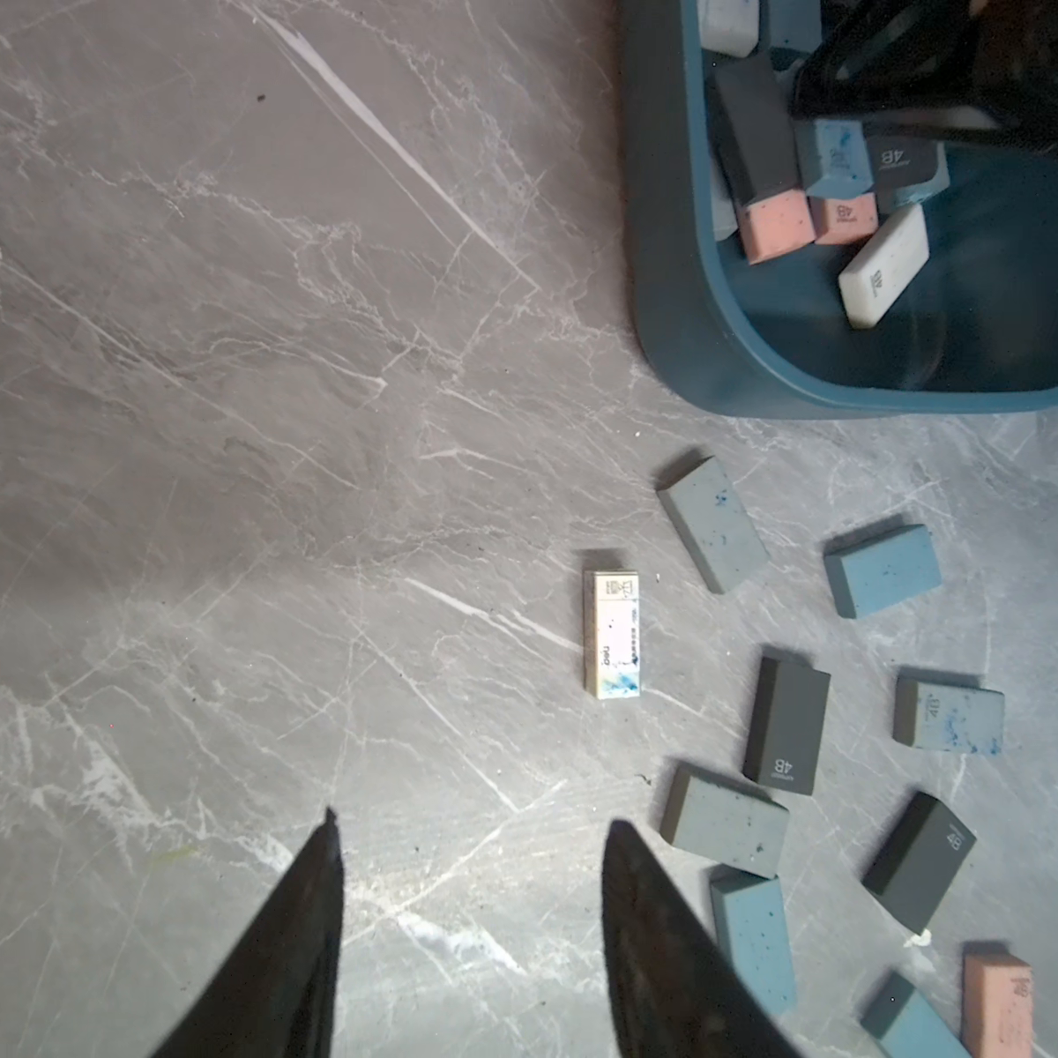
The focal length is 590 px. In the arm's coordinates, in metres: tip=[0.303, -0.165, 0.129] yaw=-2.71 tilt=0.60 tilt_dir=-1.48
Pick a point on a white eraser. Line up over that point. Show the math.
White eraser: pixel (614, 635)
Going straight down, the gripper lands at: (405, 707)
Gap right in the picture ≈ 0.073 m
Gap up in the picture ≈ 0.022 m
Picture right, in the arm's axes = (cos(yaw), sin(yaw)) = (cos(-2.71), sin(-2.71)) = (-0.908, -0.418)
Picture up, in the arm's axes = (-sin(yaw), cos(yaw)) = (0.418, -0.908)
Move = gap right × picture right + gap up × picture up = 0.073 × (-0.908, -0.418) + 0.022 × (0.418, -0.908) = (-0.057, -0.050) m
Target = tip + move = (0.303, -0.165) + (-0.057, -0.050) = (0.246, -0.215) m
Length of the move = √((-0.057)² + (-0.050)²) = 0.076 m
Lined up to begin with (within 0.02 m)? 0.076 ≥ 0.02, so no
